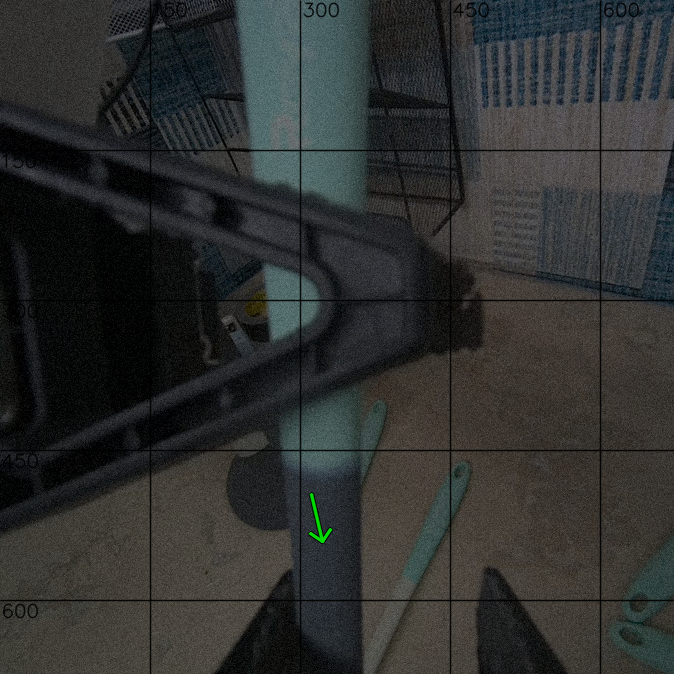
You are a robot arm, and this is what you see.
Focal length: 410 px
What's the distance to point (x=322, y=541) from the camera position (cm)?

7.6

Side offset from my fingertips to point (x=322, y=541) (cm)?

1.3 left

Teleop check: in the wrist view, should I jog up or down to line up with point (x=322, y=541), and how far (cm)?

2.7 up

